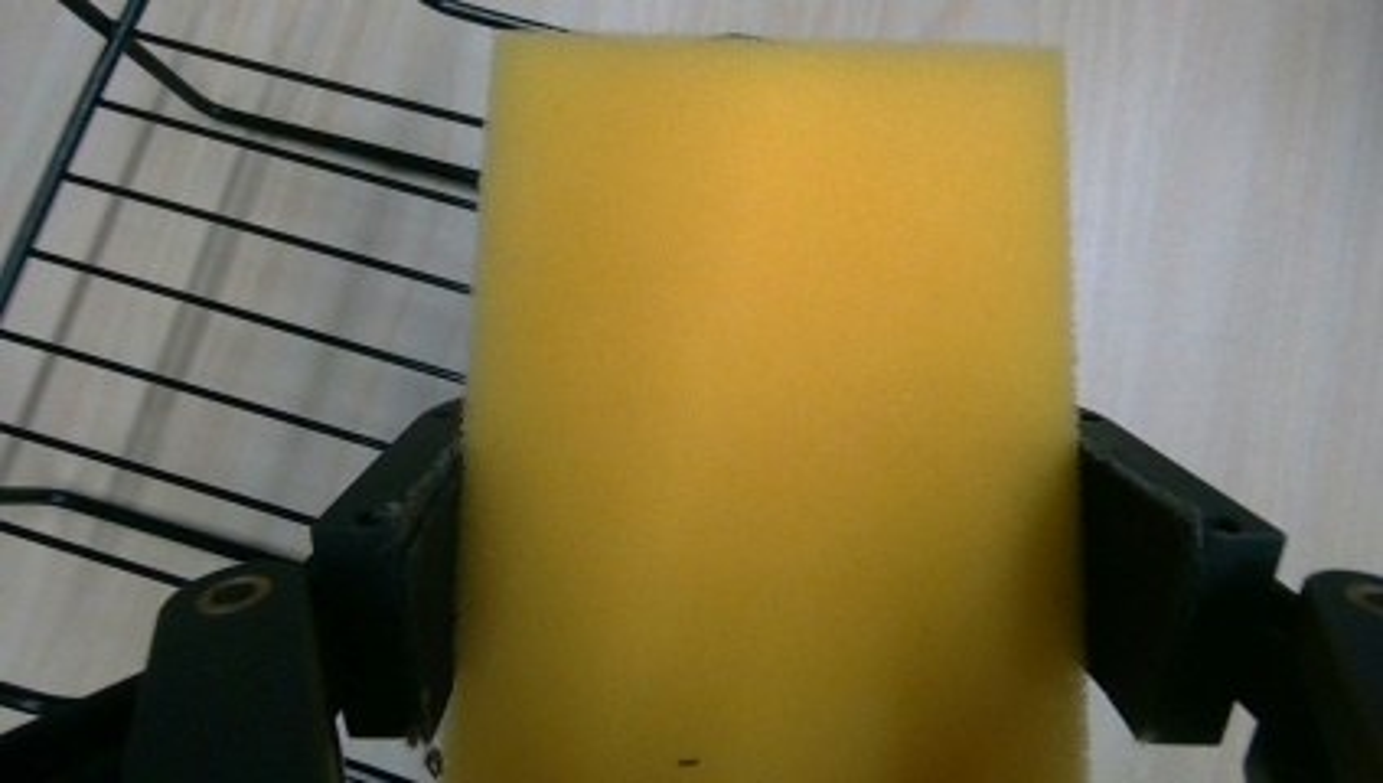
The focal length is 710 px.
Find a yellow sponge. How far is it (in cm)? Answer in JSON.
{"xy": [771, 598], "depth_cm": 7.3}
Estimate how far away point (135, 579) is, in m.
0.166
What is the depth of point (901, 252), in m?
0.074
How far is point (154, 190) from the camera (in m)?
0.181
